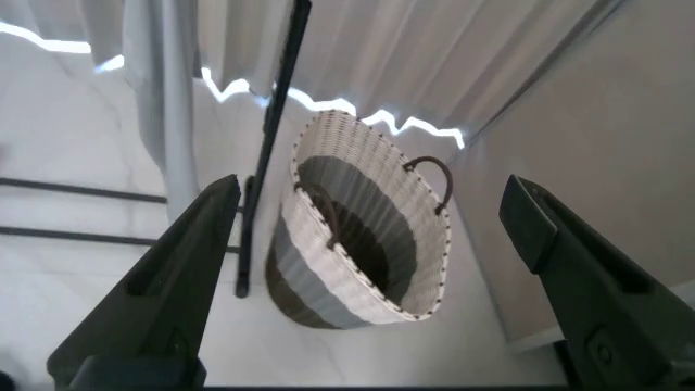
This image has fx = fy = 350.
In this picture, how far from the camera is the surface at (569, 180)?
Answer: That's 44 inches.
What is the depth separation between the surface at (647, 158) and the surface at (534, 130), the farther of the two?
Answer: 13 inches more distance.
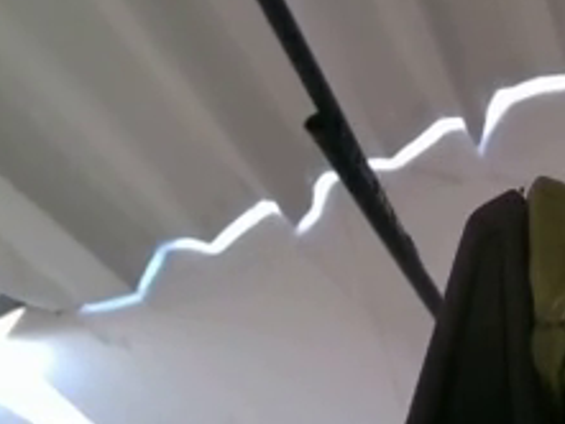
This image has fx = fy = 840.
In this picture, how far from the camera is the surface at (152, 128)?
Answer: That's 64 inches.
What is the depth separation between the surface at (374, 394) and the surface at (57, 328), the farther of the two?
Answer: 17 inches more distance.
